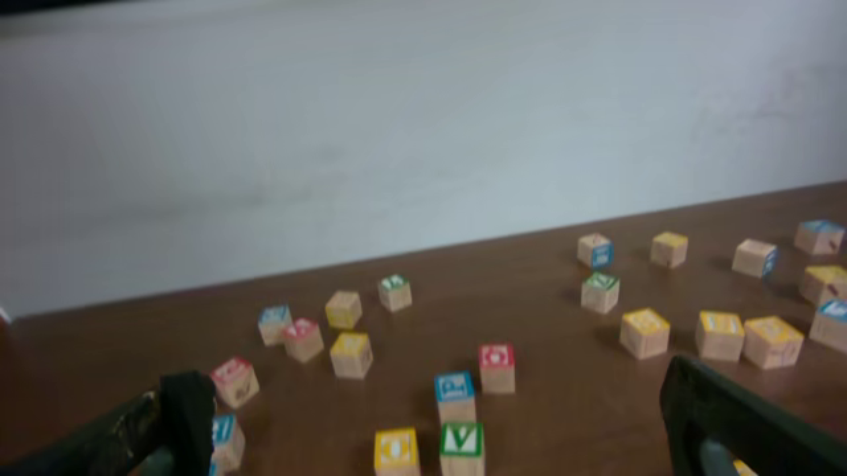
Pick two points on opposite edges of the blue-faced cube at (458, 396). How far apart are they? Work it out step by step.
True size: about 3.0 cm
Endpoints: (437, 398), (474, 396)
Size in pixels = sqrt((474 - 437)^2 + (398 - 396)^2) = 37 px
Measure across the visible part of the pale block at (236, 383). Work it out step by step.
True size: about 4.1 cm
Endpoints: (222, 364), (248, 398)
Size in pixels = sqrt((248 - 222)^2 + (398 - 364)^2) = 43 px
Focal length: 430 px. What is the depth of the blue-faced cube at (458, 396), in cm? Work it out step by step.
Distance from the camera = focal length * true size / size in pixels = 430 * 3.0 / 37 = 34.9 cm
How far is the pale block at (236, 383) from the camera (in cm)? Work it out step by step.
Distance from the camera = focal length * true size / size in pixels = 430 * 4.1 / 43 = 41.0 cm
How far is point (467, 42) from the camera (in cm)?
55.9
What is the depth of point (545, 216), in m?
0.68
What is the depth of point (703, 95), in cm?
62.6
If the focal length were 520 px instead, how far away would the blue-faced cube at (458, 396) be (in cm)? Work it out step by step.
Distance from the camera = focal length * true size / size in pixels = 520 * 3.0 / 37 = 42.2 cm
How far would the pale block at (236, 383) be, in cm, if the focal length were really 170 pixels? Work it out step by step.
Distance from the camera = focal length * true size / size in pixels = 170 * 4.1 / 43 = 16.2 cm
